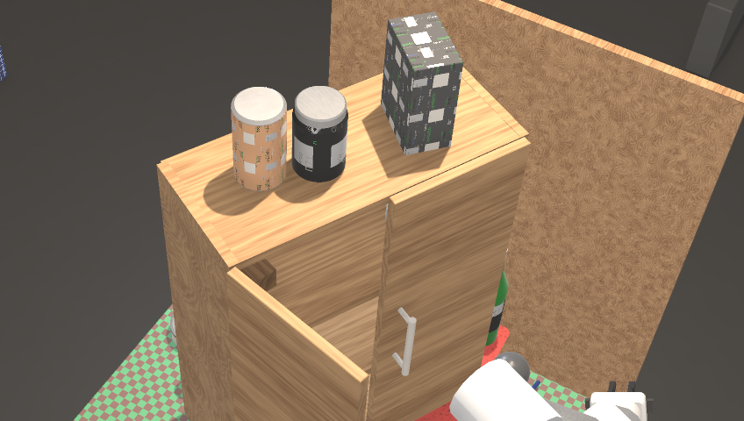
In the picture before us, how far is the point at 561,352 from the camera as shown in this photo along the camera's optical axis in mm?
2559

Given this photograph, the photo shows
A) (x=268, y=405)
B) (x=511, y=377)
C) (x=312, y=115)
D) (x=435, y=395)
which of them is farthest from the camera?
(x=435, y=395)

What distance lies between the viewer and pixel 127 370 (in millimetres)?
1993

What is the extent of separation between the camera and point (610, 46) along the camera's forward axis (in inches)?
77.61

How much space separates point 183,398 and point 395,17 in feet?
2.543

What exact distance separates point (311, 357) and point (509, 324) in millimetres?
1281

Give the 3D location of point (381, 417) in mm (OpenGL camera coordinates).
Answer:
(14, -326, -1878)

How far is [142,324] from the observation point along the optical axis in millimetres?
2913

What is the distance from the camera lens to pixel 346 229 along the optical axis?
1.701 meters

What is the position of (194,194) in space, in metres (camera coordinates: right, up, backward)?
(-0.219, 0.020, -1.473)

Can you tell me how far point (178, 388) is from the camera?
197.5cm

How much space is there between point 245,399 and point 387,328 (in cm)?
23.7

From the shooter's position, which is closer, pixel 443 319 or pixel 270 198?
pixel 270 198

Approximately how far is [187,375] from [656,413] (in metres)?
1.411

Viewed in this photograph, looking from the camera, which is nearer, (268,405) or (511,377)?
(268,405)

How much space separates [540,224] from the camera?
2324mm

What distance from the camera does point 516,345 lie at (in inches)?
103.23
